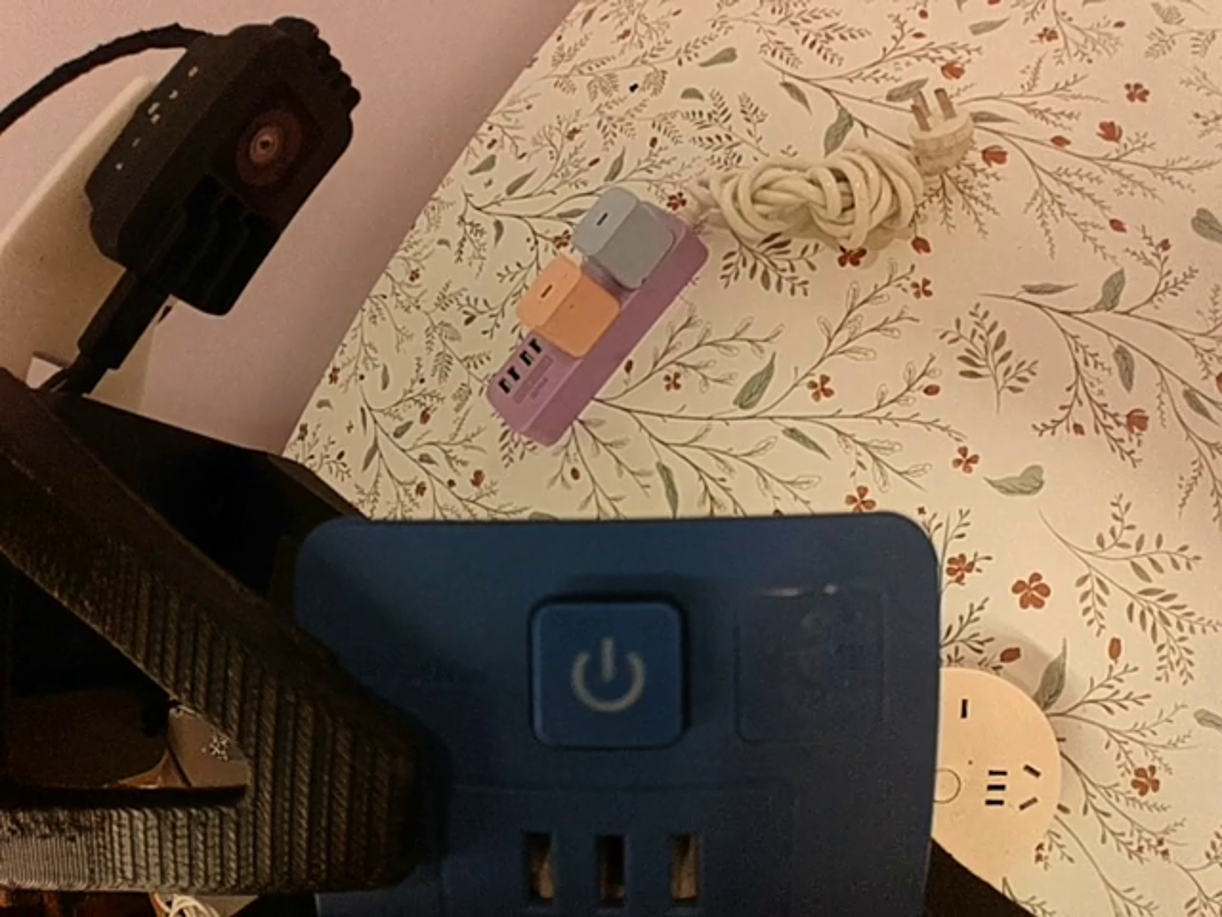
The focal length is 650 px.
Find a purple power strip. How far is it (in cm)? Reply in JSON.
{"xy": [545, 386], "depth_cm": 37.9}
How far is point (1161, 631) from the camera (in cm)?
20.5
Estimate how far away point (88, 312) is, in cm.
9.0
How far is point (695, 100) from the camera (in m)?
0.419
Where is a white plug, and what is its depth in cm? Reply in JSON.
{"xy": [940, 134], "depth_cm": 26.8}
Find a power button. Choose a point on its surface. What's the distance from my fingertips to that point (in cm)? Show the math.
Where the fingertips would meet: pixel (621, 791), depth ≈ 9.3 cm
Power button: pixel (608, 658), depth ≈ 5.1 cm
Ahead = object depth − fingertip depth = 5.1 − 9.3 = -4.2 cm
Right of the fingertips ≈ -0.2 cm
Down from the fingertips ≈ -3.6 cm
Total distance = √(ahead² + right² + down²) = √((-4.2)² + (-0.2)² + (-3.6)²) = 5.5 cm
